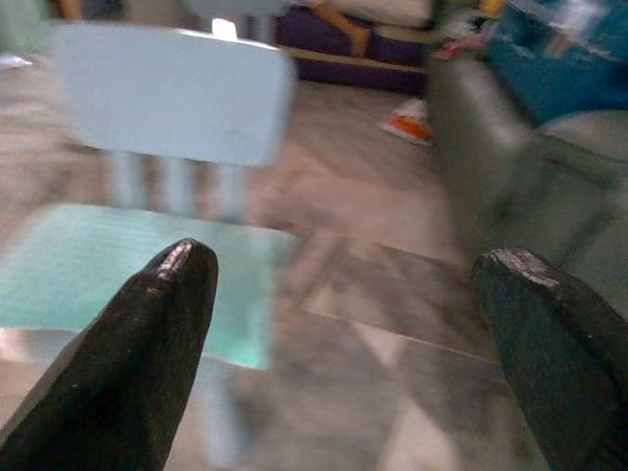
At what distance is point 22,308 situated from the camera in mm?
514

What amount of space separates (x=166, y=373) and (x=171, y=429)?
1.3 cm

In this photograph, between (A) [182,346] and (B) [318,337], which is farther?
(B) [318,337]

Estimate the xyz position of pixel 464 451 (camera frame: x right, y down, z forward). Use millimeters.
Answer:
(280, 419, 766)

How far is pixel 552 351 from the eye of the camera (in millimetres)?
71

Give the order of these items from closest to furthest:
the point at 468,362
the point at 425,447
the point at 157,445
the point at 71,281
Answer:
the point at 157,445 → the point at 71,281 → the point at 425,447 → the point at 468,362

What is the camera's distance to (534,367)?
7.7 cm

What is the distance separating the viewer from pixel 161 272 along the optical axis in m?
0.079

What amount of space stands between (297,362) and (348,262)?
1.072 feet

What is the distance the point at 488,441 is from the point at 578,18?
32.88 inches

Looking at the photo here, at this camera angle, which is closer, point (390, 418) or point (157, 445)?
point (157, 445)

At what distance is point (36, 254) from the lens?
0.558 m

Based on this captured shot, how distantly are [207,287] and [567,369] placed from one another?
75mm

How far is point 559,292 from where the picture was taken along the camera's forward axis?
0.243ft

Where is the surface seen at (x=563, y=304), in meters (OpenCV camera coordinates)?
(0.043, 0.013, 0.071)

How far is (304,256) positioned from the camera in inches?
42.73

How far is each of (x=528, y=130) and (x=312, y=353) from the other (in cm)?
65.8

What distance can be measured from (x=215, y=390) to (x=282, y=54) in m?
0.469

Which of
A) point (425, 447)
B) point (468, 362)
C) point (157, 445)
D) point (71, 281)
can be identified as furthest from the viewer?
point (468, 362)

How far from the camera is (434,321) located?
963 mm

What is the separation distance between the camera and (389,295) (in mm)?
1010

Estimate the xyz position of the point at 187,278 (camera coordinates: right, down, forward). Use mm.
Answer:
(-27, 9, 82)

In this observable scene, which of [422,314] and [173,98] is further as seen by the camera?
[422,314]
